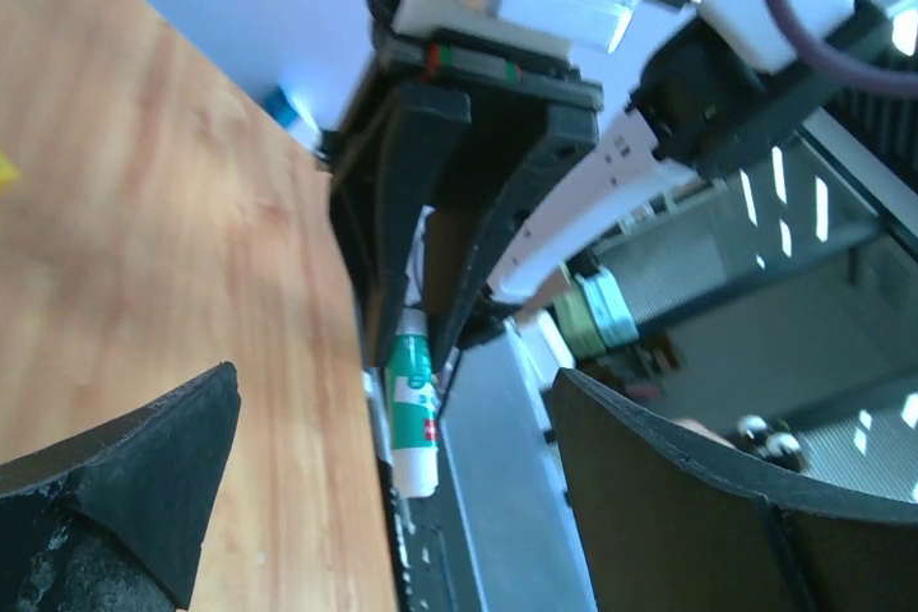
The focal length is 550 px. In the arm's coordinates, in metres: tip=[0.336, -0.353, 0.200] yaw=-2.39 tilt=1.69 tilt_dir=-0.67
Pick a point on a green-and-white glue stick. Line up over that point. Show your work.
Green-and-white glue stick: at (411, 392)
Spot straight below the gripper: (27, 574)
Offset right in the image: about 0.053 m
Offset up in the image: about 0.049 m
Image right, in the arm's axes = (cos(yaw), sin(yaw)) = (cos(-2.39), sin(-2.39)) = (-0.731, -0.683)
Image up, in the arm's axes = (-sin(yaw), cos(yaw)) = (0.683, -0.731)
Move = offset right * image right + offset up * image up = 0.053 * (-0.731, -0.683) + 0.049 * (0.683, -0.731) = (-0.005, -0.072) m
Target = tip + move = (0.336, -0.353) + (-0.005, -0.072) = (0.331, -0.425) m
Distance to move = sqrt((-0.005)^2 + (-0.072)^2) = 0.072 m
Lined up before moving (within 0.02 m)? 0.072 >= 0.02, so no
